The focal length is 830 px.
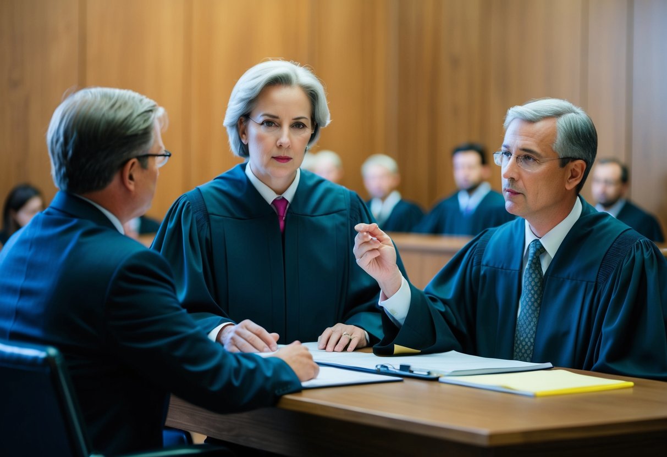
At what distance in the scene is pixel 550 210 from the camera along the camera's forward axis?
9.98ft

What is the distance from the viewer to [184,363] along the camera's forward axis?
2.03m

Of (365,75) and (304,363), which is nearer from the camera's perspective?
(304,363)

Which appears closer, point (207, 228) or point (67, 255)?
point (67, 255)

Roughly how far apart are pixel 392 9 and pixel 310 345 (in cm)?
1042

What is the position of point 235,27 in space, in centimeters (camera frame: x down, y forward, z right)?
(-261, 1074, -127)

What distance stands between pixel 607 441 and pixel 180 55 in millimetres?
8984

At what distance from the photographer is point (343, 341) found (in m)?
2.93

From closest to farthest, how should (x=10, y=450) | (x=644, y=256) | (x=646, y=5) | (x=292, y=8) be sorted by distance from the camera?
1. (x=10, y=450)
2. (x=644, y=256)
3. (x=646, y=5)
4. (x=292, y=8)

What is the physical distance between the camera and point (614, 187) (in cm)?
934

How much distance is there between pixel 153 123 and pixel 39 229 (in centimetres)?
41

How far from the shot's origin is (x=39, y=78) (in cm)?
912

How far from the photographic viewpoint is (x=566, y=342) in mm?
2889

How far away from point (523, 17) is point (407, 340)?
9119mm

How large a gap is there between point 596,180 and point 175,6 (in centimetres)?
543

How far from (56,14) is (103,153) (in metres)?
7.81

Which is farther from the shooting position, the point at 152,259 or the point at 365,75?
the point at 365,75

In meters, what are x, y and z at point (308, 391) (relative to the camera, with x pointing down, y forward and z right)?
(0.43, 2.19, -0.07)

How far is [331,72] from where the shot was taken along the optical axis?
1212cm

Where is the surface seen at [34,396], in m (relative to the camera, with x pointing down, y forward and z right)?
(0.38, 1.85, -0.67)

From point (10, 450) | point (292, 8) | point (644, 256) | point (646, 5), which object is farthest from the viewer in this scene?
point (292, 8)

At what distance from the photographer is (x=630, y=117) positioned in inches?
392

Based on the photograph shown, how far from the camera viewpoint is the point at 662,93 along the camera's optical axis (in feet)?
31.6
